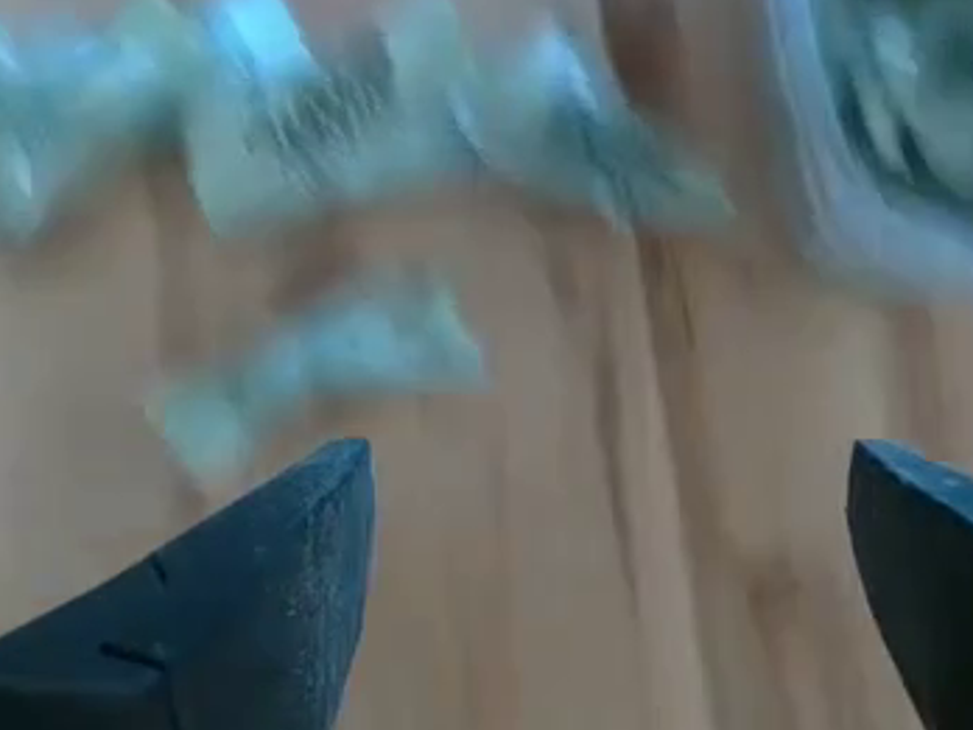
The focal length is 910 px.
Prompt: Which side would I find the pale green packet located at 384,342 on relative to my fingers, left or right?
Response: Left.

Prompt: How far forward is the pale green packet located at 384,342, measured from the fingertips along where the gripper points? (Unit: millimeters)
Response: 67 mm.

